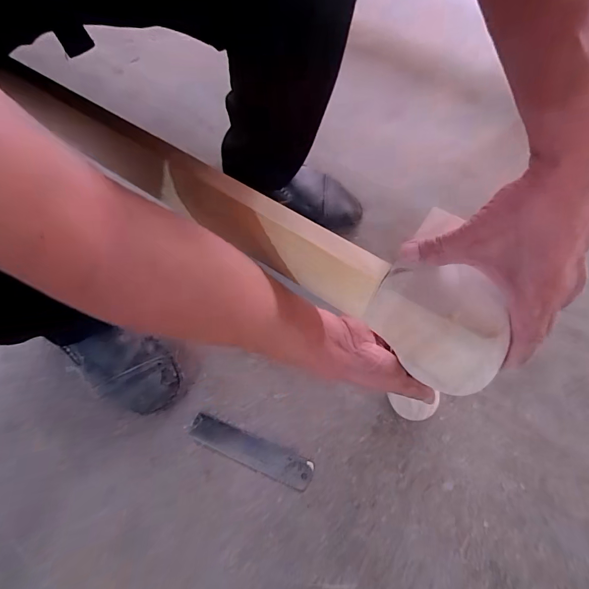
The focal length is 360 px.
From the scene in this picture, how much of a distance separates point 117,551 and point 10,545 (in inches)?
5.02

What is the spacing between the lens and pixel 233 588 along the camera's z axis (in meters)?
0.465

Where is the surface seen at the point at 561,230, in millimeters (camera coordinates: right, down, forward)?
(176, -43, 223)

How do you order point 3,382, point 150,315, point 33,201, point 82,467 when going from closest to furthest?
point 33,201 → point 150,315 → point 82,467 → point 3,382

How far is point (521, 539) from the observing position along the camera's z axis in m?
0.439

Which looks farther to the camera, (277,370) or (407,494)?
(277,370)

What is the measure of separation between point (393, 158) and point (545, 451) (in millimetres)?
575

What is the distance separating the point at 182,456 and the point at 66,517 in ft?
0.500

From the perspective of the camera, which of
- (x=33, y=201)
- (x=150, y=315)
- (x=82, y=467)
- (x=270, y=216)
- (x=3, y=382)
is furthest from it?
(x=3, y=382)

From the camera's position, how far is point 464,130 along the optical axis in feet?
2.393

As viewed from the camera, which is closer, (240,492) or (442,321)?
(442,321)

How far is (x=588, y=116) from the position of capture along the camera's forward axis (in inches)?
7.91

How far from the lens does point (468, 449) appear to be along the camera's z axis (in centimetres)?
48.4

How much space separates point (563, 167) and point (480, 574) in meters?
0.485

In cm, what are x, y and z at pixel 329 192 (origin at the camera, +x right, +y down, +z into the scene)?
(6.4, -17.9, 63.4)

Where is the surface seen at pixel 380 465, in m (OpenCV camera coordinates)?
(0.121, 0.235, 0.489)

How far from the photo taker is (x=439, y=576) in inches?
17.12

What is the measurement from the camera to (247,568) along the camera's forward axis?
1.534 feet

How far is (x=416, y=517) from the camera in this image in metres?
0.462

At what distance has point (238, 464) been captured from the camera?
0.511 meters

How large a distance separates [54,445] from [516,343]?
59.0cm

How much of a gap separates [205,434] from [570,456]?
1.680 ft

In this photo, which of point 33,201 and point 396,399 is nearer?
point 33,201
